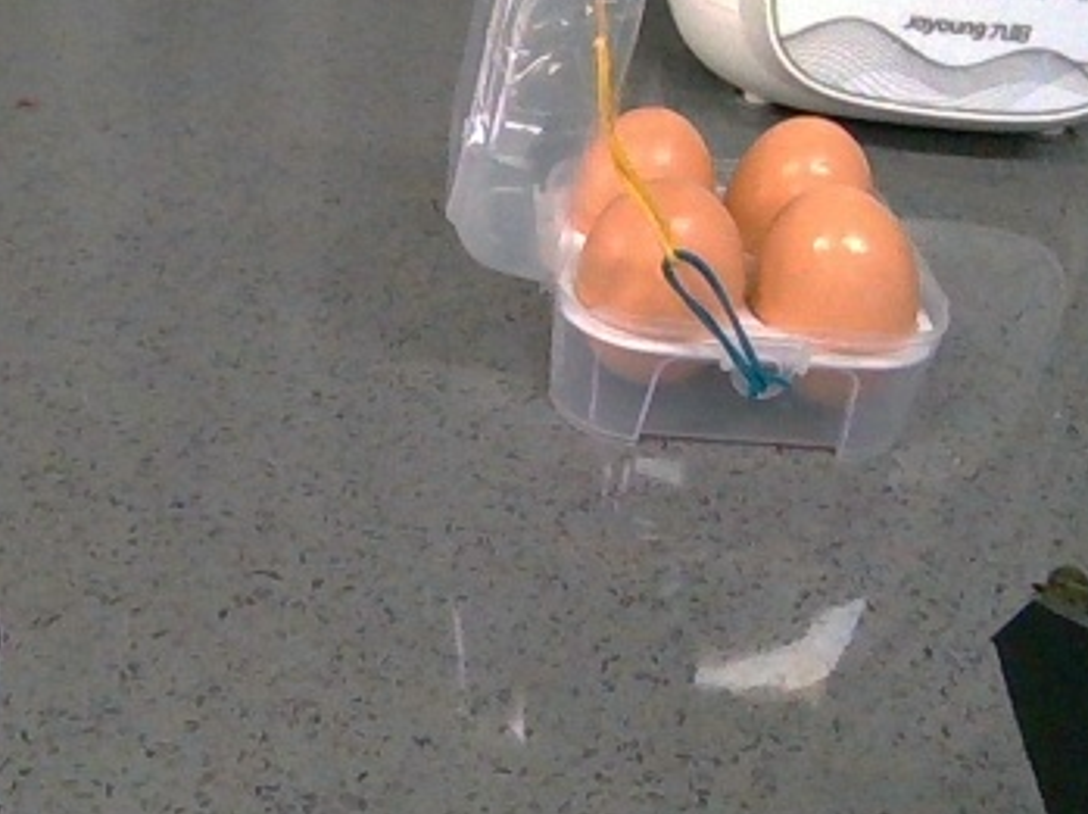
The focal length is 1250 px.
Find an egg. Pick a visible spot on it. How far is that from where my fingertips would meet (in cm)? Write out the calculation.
Where the fingertips would meet: pixel (497, 615), depth ≈ 10.2 cm
Egg: pixel (837, 279), depth ≈ 30.6 cm
Ahead = object depth - fingertip depth = 30.6 - 10.2 = 20.4 cm
Right of the fingertips ≈ 10.2 cm
Down from the fingertips ≈ -3.9 cm
Straight-line distance = √(ahead² + right² + down²) = √(20.4² + 10.2² + (-3.9)²) = 23.1 cm
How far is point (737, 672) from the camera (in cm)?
26.1
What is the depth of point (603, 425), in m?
0.33
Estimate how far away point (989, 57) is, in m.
0.47
